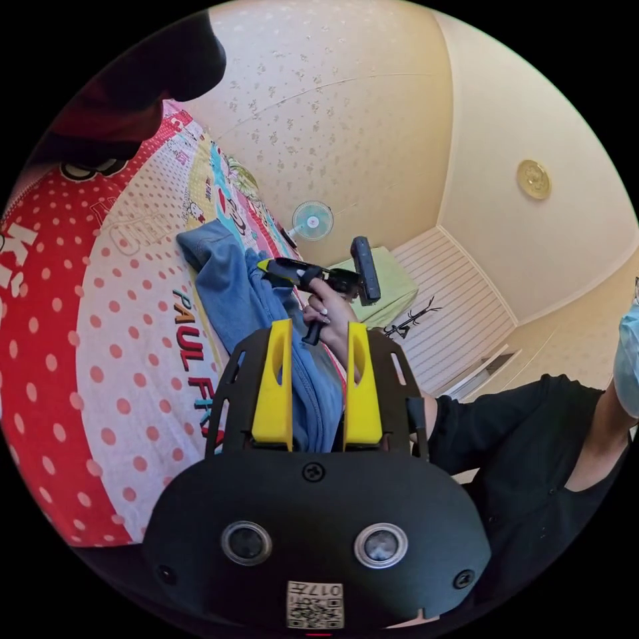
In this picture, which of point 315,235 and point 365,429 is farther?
point 315,235

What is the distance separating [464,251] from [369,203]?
5.718ft

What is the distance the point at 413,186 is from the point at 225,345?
7.972ft

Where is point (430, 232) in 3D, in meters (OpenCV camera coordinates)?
(1.678, -1.463, 2.428)

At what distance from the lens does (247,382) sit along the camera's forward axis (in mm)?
78

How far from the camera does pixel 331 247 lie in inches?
81.09

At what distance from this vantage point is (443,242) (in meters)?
2.34

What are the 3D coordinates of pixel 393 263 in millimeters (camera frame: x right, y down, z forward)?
(899, -807, 2244)

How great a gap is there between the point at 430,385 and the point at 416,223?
218.4 cm

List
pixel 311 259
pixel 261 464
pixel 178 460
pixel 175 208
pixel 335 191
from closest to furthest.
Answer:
pixel 261 464
pixel 178 460
pixel 175 208
pixel 335 191
pixel 311 259

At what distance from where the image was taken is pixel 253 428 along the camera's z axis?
0.06 metres

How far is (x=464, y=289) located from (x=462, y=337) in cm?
67.2

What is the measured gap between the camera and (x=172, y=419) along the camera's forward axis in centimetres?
8.2

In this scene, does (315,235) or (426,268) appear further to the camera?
(426,268)

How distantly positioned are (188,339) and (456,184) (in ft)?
9.32

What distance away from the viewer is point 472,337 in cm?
200.0

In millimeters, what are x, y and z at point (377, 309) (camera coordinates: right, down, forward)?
(635, -203, 2126)

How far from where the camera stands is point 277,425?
65mm

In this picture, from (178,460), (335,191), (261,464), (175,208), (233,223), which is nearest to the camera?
(261,464)

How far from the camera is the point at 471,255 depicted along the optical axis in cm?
214.5

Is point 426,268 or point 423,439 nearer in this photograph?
point 423,439

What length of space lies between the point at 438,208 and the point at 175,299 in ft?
10.17

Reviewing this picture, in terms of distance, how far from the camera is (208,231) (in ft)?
0.68
